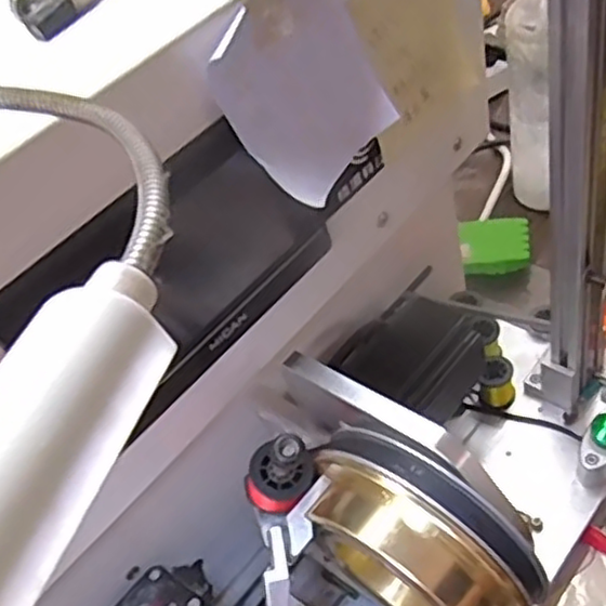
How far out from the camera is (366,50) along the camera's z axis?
326 mm

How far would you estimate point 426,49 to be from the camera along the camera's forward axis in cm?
35.9

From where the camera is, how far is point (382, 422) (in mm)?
301

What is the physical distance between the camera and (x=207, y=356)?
1.057 ft

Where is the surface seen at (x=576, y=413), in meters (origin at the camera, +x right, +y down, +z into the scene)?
(0.192, 0.077, 0.478)

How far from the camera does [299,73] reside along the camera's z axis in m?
0.302

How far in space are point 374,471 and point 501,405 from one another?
0.798 feet

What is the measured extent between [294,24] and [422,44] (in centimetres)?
8.7

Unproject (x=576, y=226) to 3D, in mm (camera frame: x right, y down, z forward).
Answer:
(151, -43, 386)

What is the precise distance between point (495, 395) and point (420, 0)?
26.9 cm

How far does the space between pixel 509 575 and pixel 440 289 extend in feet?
0.944

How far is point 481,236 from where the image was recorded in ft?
2.026

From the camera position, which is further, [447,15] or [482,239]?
[482,239]

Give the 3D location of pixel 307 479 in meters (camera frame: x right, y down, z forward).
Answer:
(0.003, 0.078, 0.317)

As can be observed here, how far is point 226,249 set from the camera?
410mm

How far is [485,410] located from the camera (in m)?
0.506

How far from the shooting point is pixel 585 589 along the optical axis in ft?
1.385

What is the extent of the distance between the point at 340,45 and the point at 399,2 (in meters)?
0.046

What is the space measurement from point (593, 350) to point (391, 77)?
26.3cm
